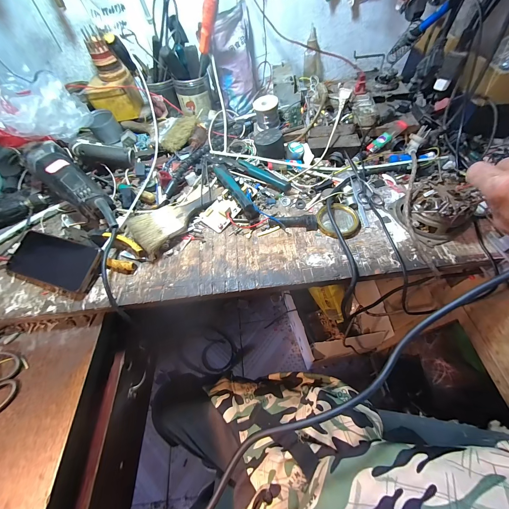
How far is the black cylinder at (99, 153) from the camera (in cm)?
47.9
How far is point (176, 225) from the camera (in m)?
0.401
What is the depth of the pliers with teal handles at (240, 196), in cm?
44.2
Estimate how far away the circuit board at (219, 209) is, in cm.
41.5
